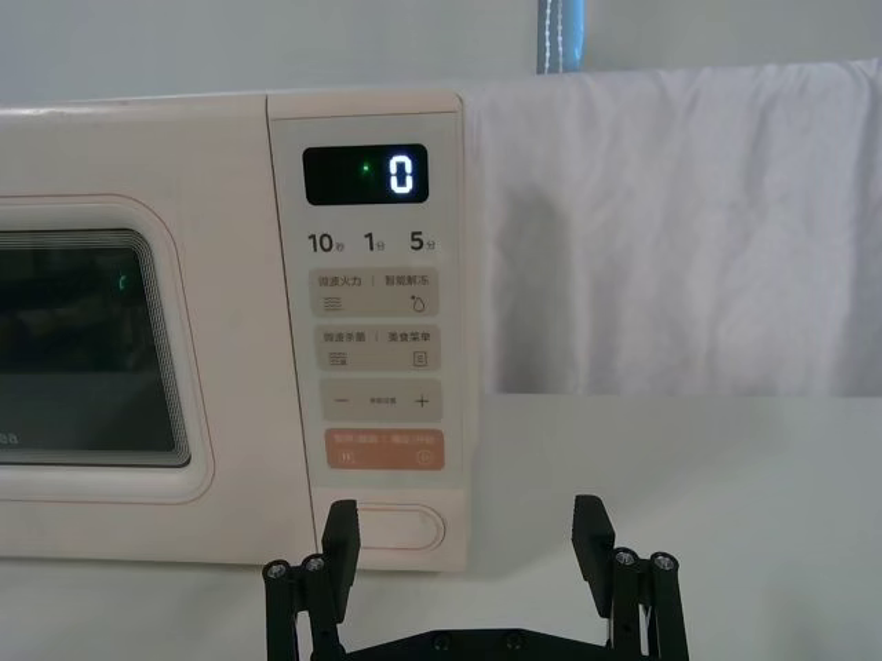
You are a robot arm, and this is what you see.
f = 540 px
Before I go further, how long is the orange key? Roughly is fine.
Answer: 59 mm
Based on this photo, what's the distance between the orange key @ [386, 448] and the button @ [397, 529]? Roughly is fine.
Answer: 49 mm
